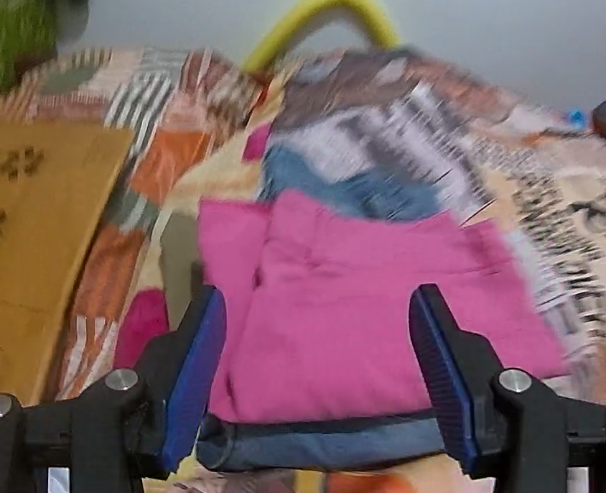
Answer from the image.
The distance between the lens and point x=275, y=330 is 0.283 m.
The distance between the lens and point x=544, y=77 is 1.431 m.
The distance between the lens and point x=95, y=396 is 0.072 m.
The distance between the lens and point x=304, y=267 is 0.312 m.
The distance between the lens and point x=309, y=461 is 0.287 m.
The distance between the lens and point x=450, y=22 is 1.303 m.
The scene depth at point x=213, y=484 is 0.274 m.
The distance from point x=544, y=77 to point x=309, y=461 is 1.672 m.
